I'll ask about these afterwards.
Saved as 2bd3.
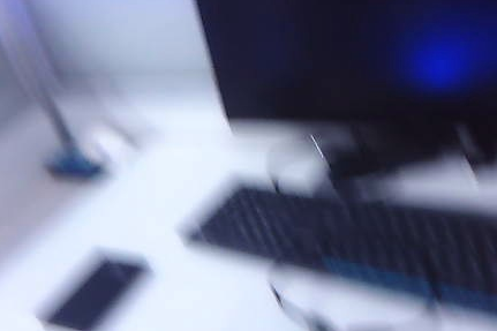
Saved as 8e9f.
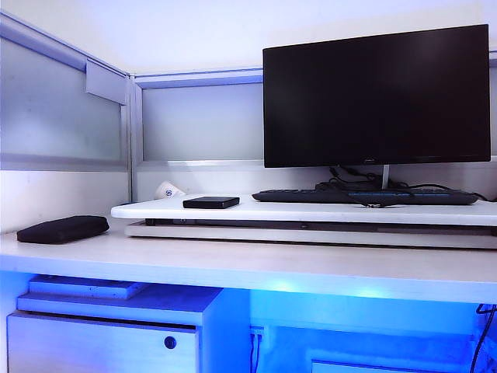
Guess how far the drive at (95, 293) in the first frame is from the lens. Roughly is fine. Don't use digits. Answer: Sixty-three centimetres.
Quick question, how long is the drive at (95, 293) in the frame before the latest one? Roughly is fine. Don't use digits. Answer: Eleven centimetres.
